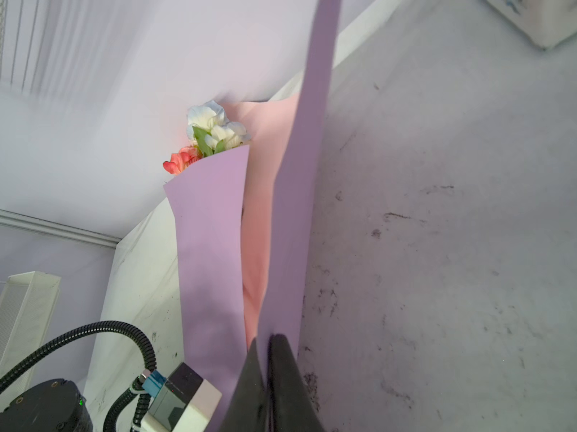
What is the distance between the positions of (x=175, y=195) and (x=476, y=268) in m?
0.391

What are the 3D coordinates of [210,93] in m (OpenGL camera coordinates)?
(-0.137, 0.199, -0.404)

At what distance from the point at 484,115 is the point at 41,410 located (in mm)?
402

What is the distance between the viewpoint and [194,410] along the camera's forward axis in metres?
0.183

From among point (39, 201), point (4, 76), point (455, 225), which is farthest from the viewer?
point (39, 201)

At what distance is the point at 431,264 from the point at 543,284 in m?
0.055

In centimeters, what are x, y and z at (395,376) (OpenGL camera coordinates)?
(7.7, -10.9, -18.8)

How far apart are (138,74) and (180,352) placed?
1.374 feet

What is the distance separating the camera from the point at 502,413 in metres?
0.152

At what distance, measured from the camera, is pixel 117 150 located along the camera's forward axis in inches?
19.00

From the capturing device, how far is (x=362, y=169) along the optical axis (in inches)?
9.99

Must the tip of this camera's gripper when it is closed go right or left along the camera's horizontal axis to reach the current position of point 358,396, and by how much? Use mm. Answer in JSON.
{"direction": "right", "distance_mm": 64}

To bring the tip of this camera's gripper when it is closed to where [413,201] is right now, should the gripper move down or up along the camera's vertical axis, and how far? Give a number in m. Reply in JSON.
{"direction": "up", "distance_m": 0.059}

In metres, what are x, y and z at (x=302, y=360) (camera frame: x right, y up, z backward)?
(0.011, -0.128, -0.237)

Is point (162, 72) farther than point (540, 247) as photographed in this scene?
Yes

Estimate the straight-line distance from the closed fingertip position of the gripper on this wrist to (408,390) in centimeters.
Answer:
14.2

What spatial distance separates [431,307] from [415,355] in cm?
3.4

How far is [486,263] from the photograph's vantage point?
0.572ft

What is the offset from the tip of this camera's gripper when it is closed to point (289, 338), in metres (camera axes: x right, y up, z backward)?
(0.010, -0.012, -0.035)

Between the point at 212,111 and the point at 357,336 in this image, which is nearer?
the point at 357,336

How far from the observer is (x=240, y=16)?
319mm

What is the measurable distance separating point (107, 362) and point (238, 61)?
0.688m

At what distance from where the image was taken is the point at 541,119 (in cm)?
17.8

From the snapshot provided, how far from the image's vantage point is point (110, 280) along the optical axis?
732 millimetres

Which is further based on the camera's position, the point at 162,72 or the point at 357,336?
the point at 162,72

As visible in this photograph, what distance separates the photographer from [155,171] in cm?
54.6

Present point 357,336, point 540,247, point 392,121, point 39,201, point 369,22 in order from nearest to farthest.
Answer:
point 540,247 < point 357,336 < point 392,121 < point 369,22 < point 39,201
